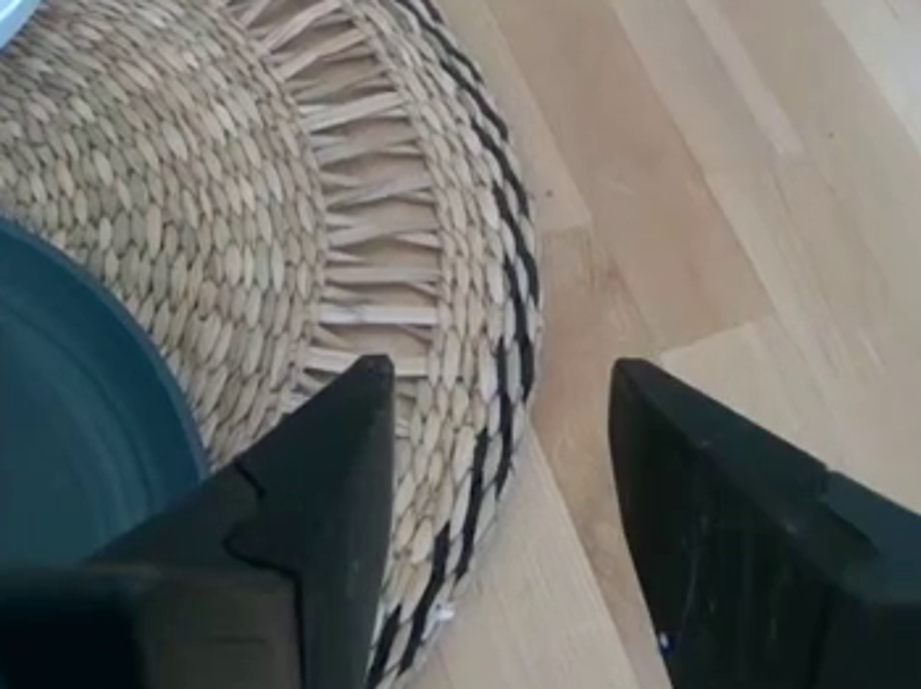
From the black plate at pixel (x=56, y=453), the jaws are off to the right as seen in the photo.
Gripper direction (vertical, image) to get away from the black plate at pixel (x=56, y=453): up.
